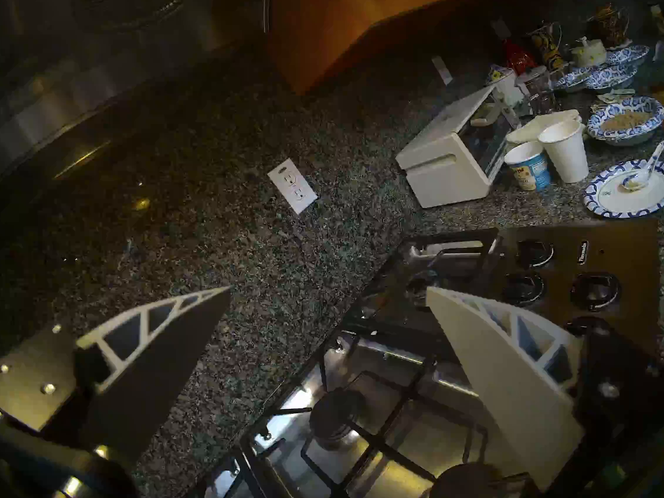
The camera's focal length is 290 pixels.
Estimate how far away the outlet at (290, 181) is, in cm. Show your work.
Actual size ≈ 11.1 cm
Edges: (278, 165), (307, 205)
Apparent size = √((307 - 278)² + (205 - 165)²) = 49 px
Distance from the camera = focal length × actual size / apparent size = 290 × 11.1 / 49 = 65.7 cm
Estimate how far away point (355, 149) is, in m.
0.748
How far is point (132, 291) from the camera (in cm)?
45.2
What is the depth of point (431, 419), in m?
0.325
